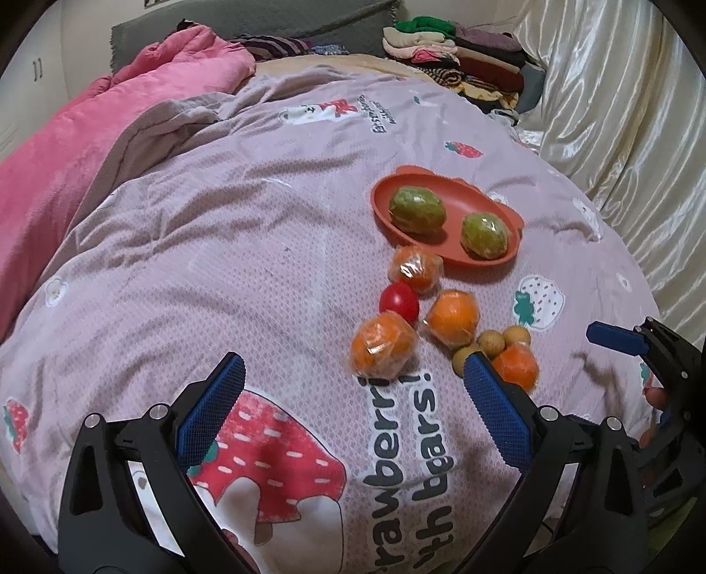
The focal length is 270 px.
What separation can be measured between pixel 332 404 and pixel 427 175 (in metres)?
0.26

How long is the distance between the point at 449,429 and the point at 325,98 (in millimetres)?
617

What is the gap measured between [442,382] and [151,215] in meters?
0.30

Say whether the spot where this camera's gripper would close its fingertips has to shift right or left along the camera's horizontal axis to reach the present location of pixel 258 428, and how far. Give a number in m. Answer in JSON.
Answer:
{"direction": "left", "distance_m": 0.056}

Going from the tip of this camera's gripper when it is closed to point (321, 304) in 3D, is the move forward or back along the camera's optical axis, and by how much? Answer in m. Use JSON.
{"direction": "forward", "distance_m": 0.060}

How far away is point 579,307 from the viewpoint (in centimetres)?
21.5

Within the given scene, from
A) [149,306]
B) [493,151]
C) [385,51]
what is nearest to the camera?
[149,306]

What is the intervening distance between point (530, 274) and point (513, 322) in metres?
0.07

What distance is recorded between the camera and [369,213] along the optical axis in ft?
0.86

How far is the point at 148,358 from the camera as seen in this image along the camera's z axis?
5.54 inches

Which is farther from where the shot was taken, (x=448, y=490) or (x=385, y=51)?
(x=385, y=51)

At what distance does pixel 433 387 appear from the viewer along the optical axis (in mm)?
170

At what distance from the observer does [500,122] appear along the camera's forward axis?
3.812ft

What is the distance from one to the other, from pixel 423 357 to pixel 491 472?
0.10 m

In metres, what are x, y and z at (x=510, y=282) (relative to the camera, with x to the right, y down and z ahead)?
(0.149, 0.000, 0.226)

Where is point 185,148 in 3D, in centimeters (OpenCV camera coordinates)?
(-24.9, -20.0, 31.3)

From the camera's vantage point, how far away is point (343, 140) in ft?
1.12

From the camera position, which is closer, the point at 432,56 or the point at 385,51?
the point at 432,56

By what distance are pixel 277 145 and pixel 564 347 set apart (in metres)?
0.40

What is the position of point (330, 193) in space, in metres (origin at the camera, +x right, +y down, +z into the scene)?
(-0.024, -0.092, 0.271)

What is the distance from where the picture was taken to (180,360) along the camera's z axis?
0.15 metres

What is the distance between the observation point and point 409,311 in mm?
184

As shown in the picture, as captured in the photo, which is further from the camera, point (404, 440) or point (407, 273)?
point (407, 273)

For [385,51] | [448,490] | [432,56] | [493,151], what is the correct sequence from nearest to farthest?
[448,490], [493,151], [432,56], [385,51]

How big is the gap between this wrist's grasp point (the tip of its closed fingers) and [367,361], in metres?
0.03

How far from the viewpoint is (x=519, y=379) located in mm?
151

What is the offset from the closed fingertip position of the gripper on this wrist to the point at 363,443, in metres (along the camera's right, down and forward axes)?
(0.006, 0.060, 0.010)
